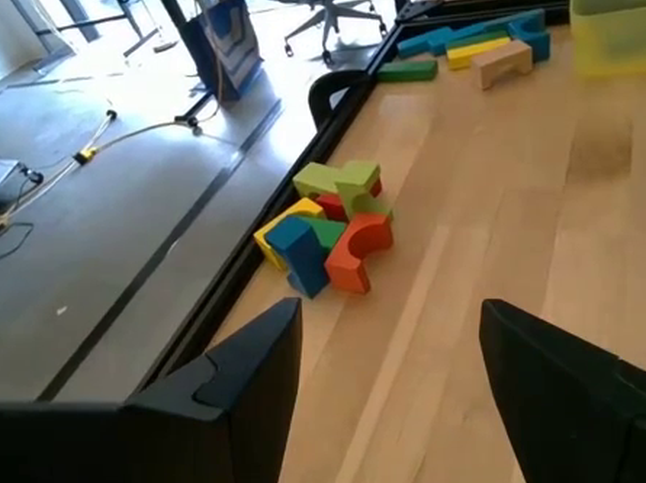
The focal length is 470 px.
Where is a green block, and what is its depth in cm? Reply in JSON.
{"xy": [417, 70], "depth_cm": 58.0}
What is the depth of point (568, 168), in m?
0.403
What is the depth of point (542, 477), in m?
0.079
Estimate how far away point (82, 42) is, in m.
4.105
